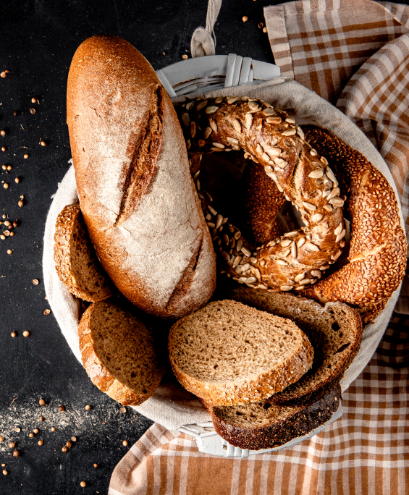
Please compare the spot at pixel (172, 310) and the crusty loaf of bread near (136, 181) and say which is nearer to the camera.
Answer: The crusty loaf of bread near (136, 181)
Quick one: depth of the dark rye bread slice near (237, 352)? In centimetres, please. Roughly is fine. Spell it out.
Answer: Fifty-one centimetres
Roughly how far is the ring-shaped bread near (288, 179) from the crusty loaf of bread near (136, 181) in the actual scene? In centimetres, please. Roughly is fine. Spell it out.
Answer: Thirteen centimetres
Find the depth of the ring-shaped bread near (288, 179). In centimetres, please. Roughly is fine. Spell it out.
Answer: Fifty centimetres
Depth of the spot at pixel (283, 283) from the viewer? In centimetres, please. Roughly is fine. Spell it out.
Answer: Fifty-four centimetres
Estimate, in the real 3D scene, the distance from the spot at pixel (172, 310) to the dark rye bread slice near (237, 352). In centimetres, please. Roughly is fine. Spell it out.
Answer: Seven centimetres
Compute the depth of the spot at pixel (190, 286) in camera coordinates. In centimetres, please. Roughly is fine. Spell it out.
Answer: Fifty-two centimetres
